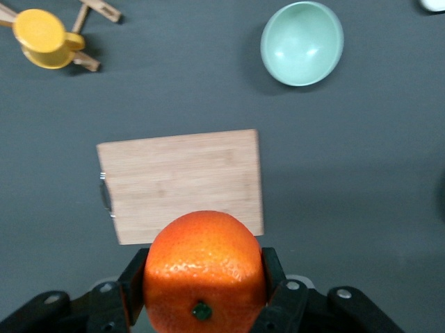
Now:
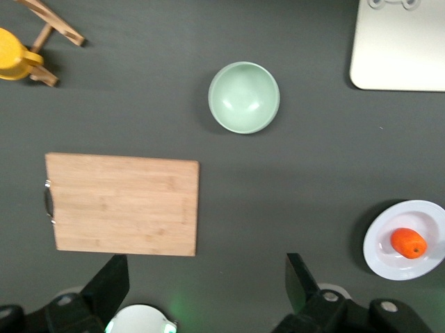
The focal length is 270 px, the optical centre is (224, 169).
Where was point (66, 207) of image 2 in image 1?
[124, 198]
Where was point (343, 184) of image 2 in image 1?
[425, 131]
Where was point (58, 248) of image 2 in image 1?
[121, 243]
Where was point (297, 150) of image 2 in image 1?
[365, 99]
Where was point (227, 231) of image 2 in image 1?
[295, 203]
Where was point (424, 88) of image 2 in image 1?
out of view
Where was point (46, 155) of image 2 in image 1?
[98, 146]
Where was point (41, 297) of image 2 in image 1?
hidden
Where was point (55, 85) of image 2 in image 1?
[98, 70]
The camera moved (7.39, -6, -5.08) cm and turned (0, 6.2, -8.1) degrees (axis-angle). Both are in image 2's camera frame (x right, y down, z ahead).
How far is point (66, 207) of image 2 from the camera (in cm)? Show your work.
In image 1: (124, 198)
Lens distortion: small
Corrected for the turn = (124, 198) rotated by (0, -6.2, 8.1) degrees = (86, 182)
Parallax in y = 182 - 207 = -25 px
Pixels from centre = 182 - 169 = 13 px
Depth = (focal length * move down - pixels from centre * move ahead) / parallax = (270 * (-6) - 13 * (-5.08)) / (-25) = (-1620 - (-66.04)) / (-25) = -1553.96 / (-25) = 62.2 cm
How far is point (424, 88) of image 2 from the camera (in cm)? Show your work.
In image 1: out of view, so can't triangulate
Depth ≈ 57.9 cm
